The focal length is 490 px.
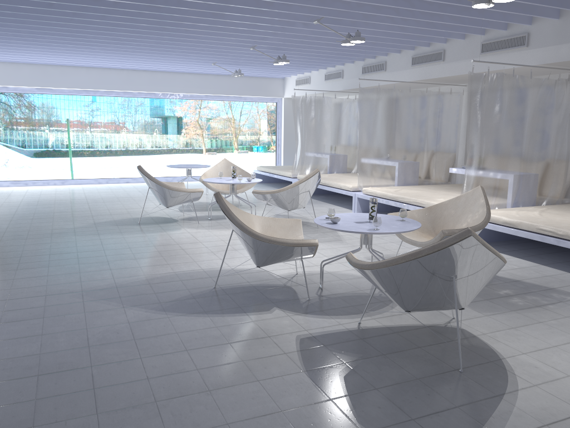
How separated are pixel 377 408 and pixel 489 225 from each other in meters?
3.43

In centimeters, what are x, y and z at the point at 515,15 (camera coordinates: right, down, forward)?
(260, -223, 557)

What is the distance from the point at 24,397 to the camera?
228 cm

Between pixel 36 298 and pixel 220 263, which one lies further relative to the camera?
pixel 220 263

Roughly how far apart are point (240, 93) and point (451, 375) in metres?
9.98

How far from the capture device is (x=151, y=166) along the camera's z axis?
1279 cm

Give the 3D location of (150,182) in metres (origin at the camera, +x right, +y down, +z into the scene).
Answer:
(-1.72, -0.40, 6.27)

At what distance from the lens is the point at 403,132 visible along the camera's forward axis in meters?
7.62

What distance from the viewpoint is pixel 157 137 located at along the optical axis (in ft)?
41.8

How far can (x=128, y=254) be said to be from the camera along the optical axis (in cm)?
486

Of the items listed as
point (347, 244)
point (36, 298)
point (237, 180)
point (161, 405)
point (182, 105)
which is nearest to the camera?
point (161, 405)

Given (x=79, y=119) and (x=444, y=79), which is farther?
(x=79, y=119)

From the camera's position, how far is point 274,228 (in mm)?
4204

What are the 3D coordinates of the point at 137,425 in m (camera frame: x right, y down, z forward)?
(-0.62, 0.89, 2.07)

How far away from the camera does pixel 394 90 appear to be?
745 cm

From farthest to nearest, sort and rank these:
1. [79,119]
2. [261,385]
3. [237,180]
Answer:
[79,119] > [237,180] > [261,385]

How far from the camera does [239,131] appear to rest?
13.6 m

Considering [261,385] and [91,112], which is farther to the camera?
[91,112]

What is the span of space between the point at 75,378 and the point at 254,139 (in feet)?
38.5

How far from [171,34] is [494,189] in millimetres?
4634

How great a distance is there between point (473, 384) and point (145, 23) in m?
5.39

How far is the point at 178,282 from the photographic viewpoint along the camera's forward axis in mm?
3992

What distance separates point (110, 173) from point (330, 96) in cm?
580
